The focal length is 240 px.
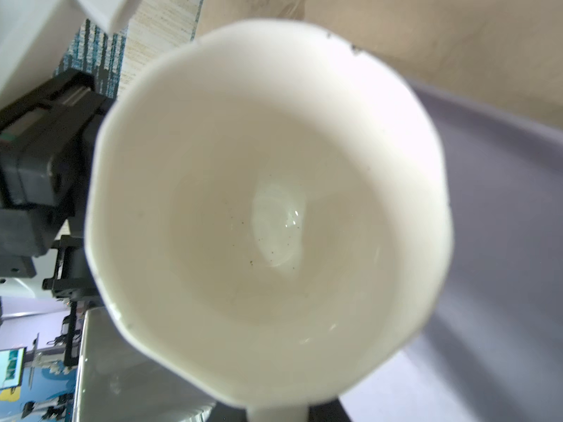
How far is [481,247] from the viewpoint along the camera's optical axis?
94 mm

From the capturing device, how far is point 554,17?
3.38 inches

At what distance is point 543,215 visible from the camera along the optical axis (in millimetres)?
82

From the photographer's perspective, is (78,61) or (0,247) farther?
(78,61)

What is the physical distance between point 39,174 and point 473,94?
17.4 cm

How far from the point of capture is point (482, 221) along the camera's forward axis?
0.094m

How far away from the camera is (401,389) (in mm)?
111

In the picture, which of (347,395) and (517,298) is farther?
(347,395)

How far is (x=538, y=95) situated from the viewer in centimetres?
8.7

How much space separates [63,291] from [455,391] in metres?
0.413

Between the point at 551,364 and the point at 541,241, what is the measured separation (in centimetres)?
3.7

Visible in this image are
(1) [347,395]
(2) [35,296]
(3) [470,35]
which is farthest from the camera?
(2) [35,296]

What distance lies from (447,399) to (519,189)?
81mm

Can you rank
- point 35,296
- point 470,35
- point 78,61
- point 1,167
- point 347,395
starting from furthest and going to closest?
point 78,61 → point 35,296 → point 347,395 → point 470,35 → point 1,167

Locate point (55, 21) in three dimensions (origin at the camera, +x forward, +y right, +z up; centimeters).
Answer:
(8.8, -8.6, 6.7)

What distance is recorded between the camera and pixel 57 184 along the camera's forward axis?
0.094m

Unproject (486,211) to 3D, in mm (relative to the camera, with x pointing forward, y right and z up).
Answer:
(93, 79, 0)

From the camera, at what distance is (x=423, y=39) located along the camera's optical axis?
0.397ft

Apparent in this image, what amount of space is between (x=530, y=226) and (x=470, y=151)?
33 mm

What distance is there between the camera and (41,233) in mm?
97

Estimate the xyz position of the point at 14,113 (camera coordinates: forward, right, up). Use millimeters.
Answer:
(90, -104, 36)

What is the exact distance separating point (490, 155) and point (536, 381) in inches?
2.91

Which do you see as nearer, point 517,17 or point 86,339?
point 517,17
